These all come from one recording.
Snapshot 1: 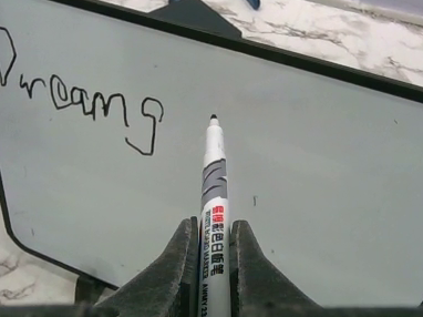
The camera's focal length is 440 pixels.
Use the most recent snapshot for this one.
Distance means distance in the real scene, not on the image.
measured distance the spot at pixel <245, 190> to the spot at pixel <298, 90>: 2.7 inches
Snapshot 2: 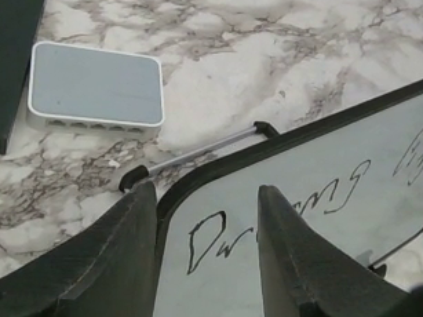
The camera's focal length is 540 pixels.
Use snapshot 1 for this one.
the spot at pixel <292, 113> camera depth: 8.2 inches
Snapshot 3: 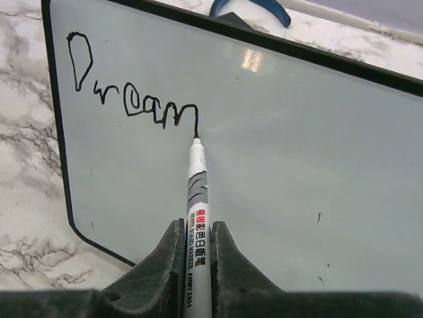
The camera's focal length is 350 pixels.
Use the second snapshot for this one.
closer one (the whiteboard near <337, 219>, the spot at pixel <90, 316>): The spot at pixel <90, 316>
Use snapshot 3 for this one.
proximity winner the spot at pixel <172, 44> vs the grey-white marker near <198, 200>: The grey-white marker near <198, 200>
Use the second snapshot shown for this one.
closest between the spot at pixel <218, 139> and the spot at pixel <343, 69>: The spot at pixel <218, 139>
